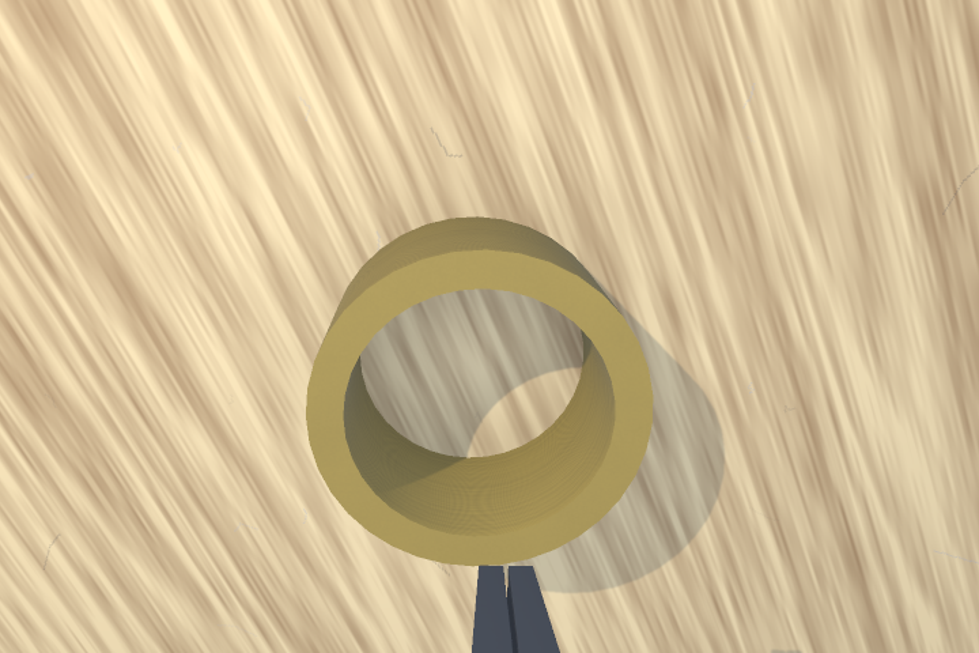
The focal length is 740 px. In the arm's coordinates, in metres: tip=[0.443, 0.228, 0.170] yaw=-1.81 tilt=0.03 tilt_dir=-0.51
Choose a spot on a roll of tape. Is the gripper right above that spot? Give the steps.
Roll of tape: at (499, 487)
Where the gripper would land: (471, 337)
Error right in the picture ~ 0.010 m
Error up in the picture ~ -0.044 m
Picture right, in the arm's axes = (cos(yaw), sin(yaw)) = (cos(-1.81), sin(-1.81)) = (-0.237, -0.972)
Picture up, in the arm's axes = (-sin(yaw), cos(yaw)) = (0.972, -0.237)
Move = error right * picture right + error up * picture up = 0.010 * (-0.237, -0.972) + (-0.044) * (0.972, -0.237) = (-0.045, 0.001) m
New position = tip + move = (0.443, 0.228) + (-0.045, 0.001) = (0.398, 0.229) m
Distance to move = sqrt((-0.045)**2 + 0.001**2) = 0.045 m
Lined up (within 0.02 m)? 0.045 >= 0.02, so no
